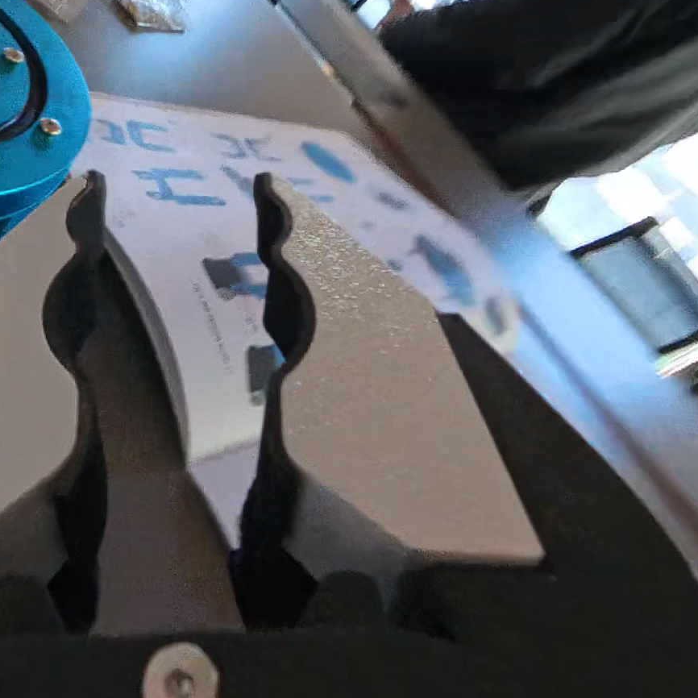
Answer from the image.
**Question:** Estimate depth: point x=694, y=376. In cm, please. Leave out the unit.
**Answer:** 346.3

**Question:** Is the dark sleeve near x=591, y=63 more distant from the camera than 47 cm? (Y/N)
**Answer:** Y

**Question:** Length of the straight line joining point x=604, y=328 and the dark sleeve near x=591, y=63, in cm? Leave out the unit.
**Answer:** 47.5

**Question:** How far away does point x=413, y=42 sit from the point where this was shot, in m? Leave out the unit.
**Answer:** 0.960

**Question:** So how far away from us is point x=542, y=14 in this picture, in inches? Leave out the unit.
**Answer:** 34.0

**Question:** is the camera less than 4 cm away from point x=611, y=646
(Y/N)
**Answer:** N

